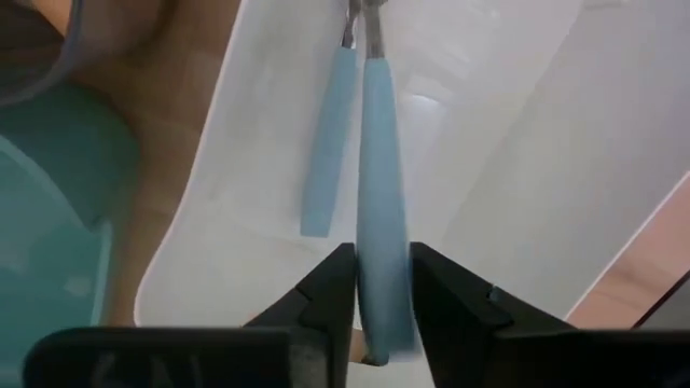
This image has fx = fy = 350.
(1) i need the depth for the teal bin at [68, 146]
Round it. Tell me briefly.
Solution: Somewhere near 0.10 m.
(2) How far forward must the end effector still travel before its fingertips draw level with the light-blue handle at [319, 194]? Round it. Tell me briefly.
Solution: Looks like 0.07 m.
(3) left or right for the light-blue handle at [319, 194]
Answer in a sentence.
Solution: The answer is left.
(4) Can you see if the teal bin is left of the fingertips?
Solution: yes
